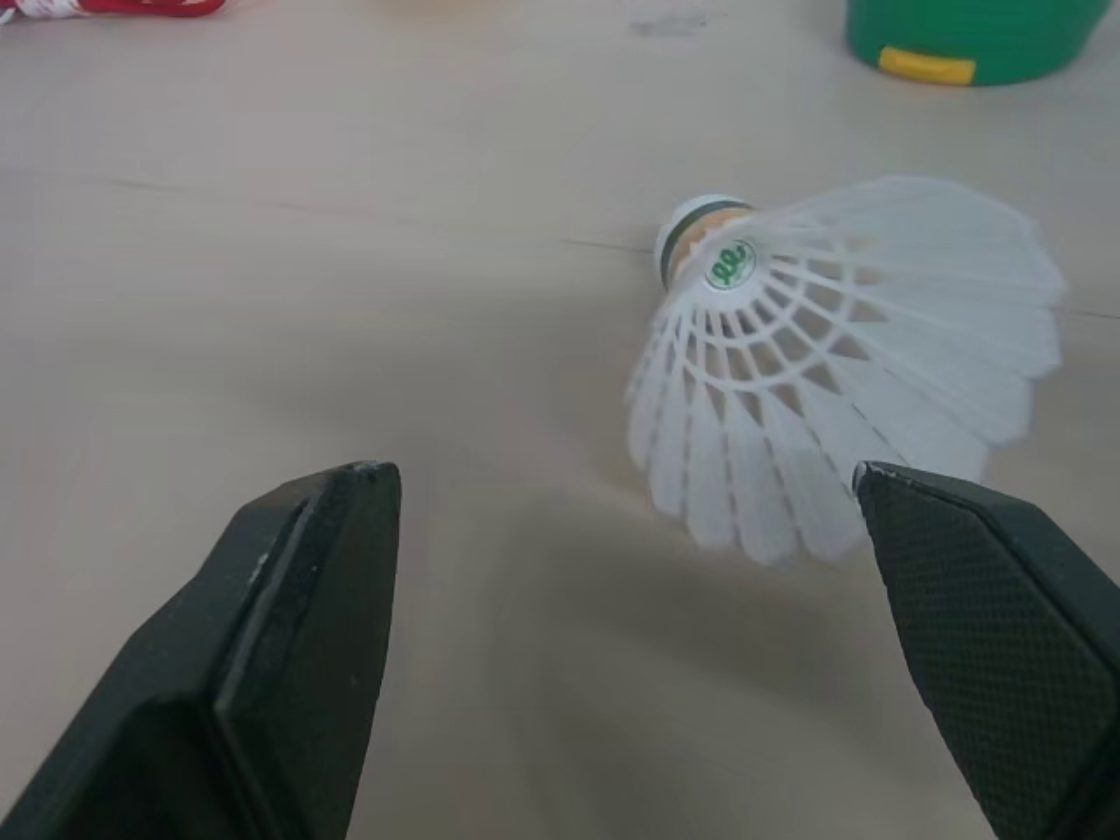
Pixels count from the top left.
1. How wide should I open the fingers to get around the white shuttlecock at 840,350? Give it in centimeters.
I'd put it at 8.4 cm.
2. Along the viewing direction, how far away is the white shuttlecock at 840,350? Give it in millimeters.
Somewhere near 140 mm.
